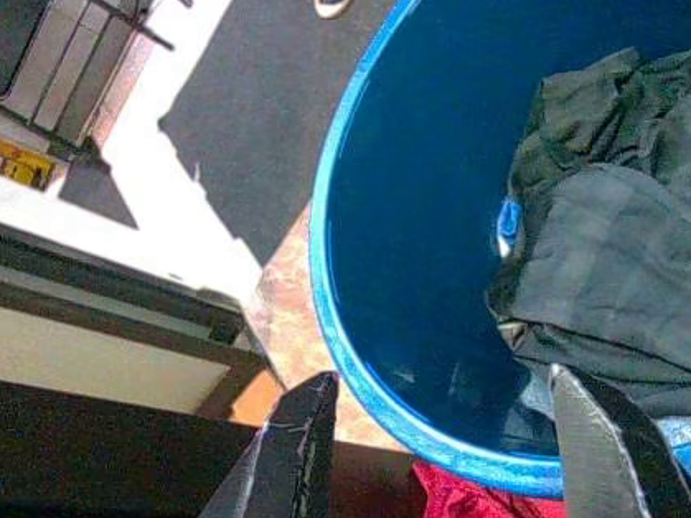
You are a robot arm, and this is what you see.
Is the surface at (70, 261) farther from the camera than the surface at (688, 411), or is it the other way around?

surface at (70, 261)

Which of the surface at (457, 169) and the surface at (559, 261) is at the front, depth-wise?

surface at (559, 261)

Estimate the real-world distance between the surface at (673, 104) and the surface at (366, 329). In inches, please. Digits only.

8.6

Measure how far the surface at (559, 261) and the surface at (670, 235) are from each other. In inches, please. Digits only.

2.3

